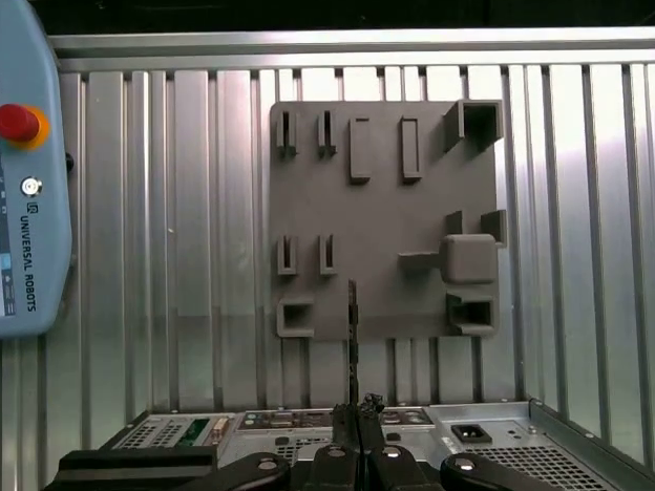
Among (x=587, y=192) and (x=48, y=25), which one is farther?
(x=48, y=25)

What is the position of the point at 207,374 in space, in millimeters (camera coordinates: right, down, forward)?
(-109, 116, 374)

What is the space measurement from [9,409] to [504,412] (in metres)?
0.44

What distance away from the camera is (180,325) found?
1.234 feet

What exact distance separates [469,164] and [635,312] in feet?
0.69

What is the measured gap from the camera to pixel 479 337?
0.38 m

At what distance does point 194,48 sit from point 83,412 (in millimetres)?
349

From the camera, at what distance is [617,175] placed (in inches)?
15.41

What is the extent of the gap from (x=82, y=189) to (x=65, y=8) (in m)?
1.11

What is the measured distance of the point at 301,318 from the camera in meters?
0.36

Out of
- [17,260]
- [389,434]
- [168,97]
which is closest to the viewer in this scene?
[389,434]

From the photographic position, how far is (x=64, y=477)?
23.0 centimetres

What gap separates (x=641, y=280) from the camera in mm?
387

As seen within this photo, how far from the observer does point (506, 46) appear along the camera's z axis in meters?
0.40

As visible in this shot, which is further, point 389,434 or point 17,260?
point 17,260

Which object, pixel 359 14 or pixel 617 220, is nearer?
pixel 617 220

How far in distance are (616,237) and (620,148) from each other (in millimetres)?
86

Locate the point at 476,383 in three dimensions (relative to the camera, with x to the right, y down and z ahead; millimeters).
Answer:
(137, 127, 381)

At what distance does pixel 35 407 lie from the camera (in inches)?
14.47

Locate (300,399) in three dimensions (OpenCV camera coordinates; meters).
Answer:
(-0.024, 0.140, 0.376)

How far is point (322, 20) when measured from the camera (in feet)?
3.92

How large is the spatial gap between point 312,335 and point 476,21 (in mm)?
1229

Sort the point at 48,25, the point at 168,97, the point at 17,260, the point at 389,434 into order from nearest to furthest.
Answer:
the point at 389,434 → the point at 17,260 → the point at 168,97 → the point at 48,25
